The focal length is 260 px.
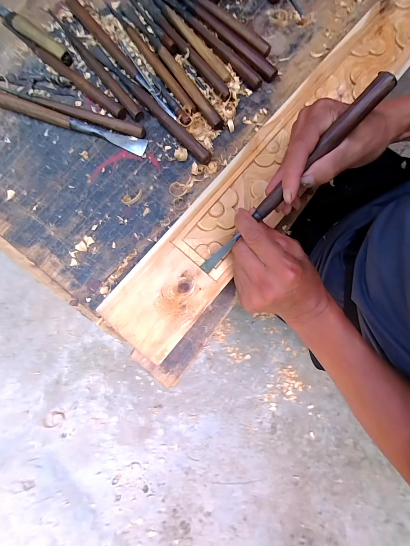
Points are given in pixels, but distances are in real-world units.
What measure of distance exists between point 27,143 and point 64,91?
0.309 ft

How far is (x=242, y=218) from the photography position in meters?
0.27

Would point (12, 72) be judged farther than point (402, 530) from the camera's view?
No

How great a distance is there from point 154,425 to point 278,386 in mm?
363

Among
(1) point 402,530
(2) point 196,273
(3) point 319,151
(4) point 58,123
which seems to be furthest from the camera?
(1) point 402,530

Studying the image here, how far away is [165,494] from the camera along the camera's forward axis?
0.74 m

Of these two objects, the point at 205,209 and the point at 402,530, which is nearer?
the point at 205,209

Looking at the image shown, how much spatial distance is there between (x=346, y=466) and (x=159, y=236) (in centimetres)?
82.5

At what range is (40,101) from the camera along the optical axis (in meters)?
0.35

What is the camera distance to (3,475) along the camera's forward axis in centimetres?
76.3

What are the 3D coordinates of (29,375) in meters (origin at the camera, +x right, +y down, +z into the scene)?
(-0.500, 0.285, 0.782)

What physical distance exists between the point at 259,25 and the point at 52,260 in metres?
0.47

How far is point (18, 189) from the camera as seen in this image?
353 millimetres

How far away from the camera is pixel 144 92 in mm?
356

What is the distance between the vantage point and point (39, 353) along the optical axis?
0.79 meters

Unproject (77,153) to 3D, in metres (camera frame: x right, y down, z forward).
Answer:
(-0.180, -0.172, 0.355)

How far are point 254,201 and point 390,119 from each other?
6.17 inches

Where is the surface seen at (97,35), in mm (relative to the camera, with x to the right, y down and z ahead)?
(-159, -355, 357)

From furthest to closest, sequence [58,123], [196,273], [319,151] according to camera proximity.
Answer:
[58,123] > [196,273] > [319,151]

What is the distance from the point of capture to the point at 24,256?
34.6 centimetres

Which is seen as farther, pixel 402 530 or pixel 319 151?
pixel 402 530

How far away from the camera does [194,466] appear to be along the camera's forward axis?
74.5cm

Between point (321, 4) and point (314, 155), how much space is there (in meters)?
0.36
